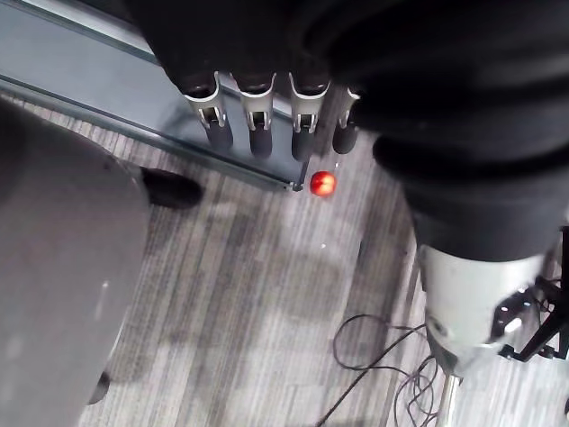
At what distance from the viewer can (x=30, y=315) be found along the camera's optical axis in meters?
0.14

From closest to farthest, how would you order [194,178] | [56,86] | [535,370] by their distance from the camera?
1. [56,86]
2. [194,178]
3. [535,370]

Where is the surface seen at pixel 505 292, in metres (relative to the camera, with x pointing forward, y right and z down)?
(0.088, 0.073, 0.026)

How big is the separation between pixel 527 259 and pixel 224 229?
0.56 m

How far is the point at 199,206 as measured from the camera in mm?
575

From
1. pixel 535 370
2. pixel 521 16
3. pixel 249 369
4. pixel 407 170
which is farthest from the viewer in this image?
pixel 535 370

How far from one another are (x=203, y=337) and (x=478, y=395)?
1.01 m

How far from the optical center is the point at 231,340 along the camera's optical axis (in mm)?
608

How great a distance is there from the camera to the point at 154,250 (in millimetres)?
545

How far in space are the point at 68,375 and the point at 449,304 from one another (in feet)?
0.74

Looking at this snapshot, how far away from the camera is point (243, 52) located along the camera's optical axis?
0.08 m

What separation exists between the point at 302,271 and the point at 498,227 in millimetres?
611

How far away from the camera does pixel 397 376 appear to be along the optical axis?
0.79 meters

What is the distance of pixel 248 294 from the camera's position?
61.8 centimetres

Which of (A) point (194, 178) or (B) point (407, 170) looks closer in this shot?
(B) point (407, 170)

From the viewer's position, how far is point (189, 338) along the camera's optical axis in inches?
22.63

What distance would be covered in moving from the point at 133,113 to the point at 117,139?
149 millimetres

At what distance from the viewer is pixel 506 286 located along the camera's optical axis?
0.09m

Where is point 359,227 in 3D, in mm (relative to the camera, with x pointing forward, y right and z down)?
(723, 202, 36)

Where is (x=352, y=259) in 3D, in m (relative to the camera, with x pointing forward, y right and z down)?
(0.718, 0.182, 0.122)

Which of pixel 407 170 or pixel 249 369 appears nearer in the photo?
pixel 407 170

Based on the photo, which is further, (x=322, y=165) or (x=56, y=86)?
(x=322, y=165)

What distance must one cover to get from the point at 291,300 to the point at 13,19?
2.166 ft
